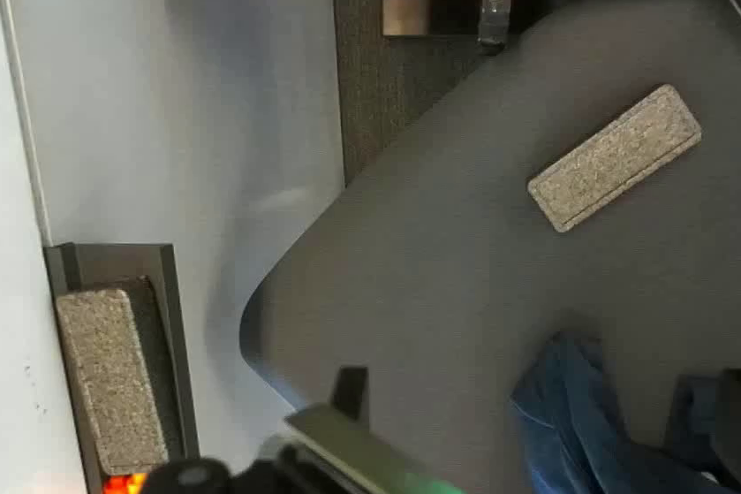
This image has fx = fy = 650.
dist the object at x=419, y=269 to the grey felt eraser at x=615, y=158 (metres)? Tell me briefly.
Straight line: 0.182 m.
Determine the physical width of the grey felt eraser at x=615, y=158. I need it in metres. Tell me briefly.
Around 0.051 m across.
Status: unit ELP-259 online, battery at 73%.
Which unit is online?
The unit online is ELP-259.
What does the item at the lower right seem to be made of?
It seems to be made of soft fabric.
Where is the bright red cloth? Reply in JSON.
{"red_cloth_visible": false, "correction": "The cloth is blue, at the lower right."}
how long is the grey felt eraser at x=615, y=158
I need it in metres. Tell me briefly.
It's 0.132 m long.
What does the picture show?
A speckled block lies on a dark grey surface near some blue fabric, with a similar block in a dark tray on the left.
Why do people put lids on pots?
A lid traps heat and steam so food cooks faster.
